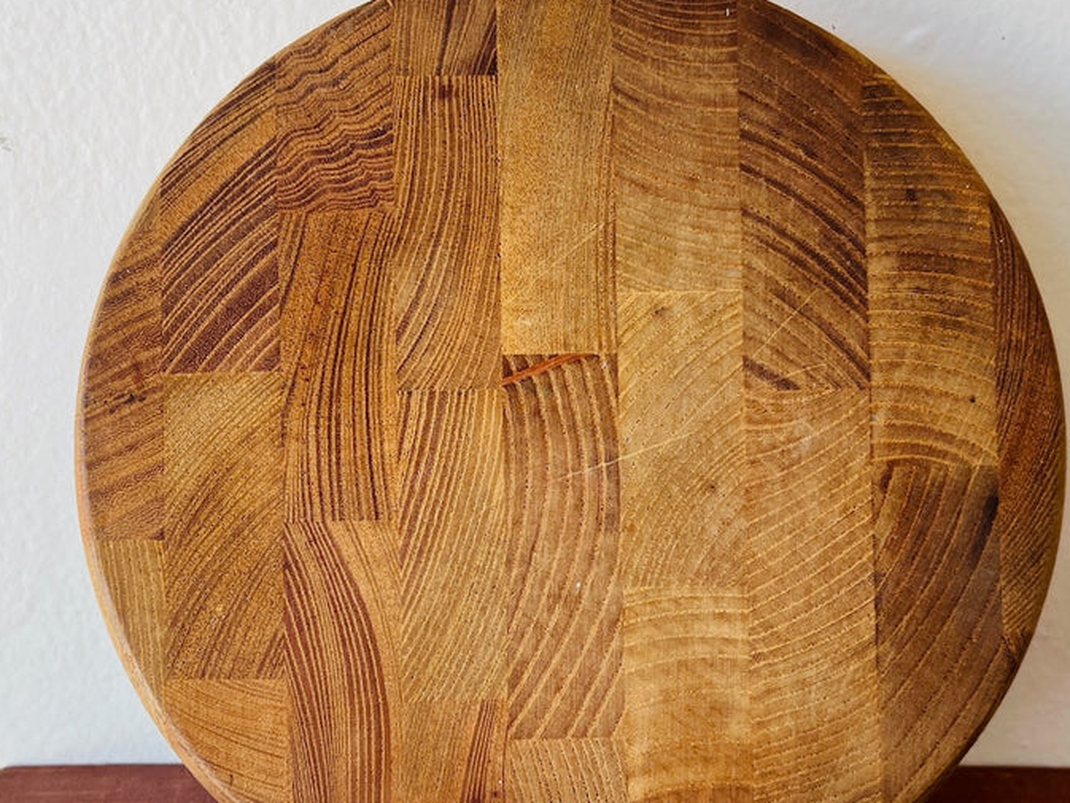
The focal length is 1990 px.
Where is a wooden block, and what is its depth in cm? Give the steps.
Location: (568, 455)
Opposite edges: (99, 325), (1043, 587)
Size in the image = √((1043 - 99)² + (587 - 325)²) = 980 px
True size ≈ 18.5 cm
Depth = focal length · true size / size in the image = 1990 · 18.5 / 980 = 37.6 cm
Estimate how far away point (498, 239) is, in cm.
37.7
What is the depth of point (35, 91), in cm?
41.0
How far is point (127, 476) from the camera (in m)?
0.371
